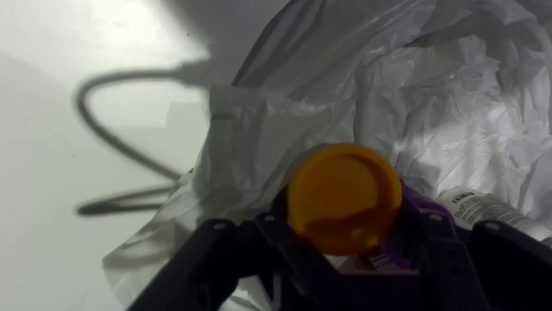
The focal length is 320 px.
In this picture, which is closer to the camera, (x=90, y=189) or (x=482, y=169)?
(x=90, y=189)

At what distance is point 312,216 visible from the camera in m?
0.137

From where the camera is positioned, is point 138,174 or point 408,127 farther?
point 408,127

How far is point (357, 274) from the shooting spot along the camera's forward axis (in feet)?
0.317

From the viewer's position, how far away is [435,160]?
235 mm

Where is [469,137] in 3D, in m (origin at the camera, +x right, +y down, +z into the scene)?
(0.143, -0.015, 0.235)

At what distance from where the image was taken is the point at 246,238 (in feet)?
0.390

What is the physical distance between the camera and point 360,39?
19.1 cm

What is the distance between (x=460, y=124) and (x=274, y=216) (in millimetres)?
177

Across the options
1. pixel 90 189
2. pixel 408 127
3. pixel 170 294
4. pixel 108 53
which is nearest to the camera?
pixel 170 294

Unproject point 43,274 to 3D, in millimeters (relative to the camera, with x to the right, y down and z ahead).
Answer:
(-157, 79, 212)

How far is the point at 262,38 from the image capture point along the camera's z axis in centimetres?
18.9

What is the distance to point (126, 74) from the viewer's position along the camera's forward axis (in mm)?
182

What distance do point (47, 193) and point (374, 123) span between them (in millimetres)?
215

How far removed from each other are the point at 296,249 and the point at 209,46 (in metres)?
0.136

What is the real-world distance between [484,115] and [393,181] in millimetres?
144

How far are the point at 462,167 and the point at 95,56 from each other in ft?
0.850

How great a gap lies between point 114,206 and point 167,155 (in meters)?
0.049

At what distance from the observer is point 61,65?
0.574ft

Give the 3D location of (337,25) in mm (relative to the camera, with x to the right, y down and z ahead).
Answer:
(35, -79, 188)

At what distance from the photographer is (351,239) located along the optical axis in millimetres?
139

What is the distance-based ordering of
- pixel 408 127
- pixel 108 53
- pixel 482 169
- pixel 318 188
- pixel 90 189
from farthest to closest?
pixel 482 169 > pixel 408 127 > pixel 90 189 > pixel 108 53 > pixel 318 188

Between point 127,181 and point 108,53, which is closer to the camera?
point 108,53
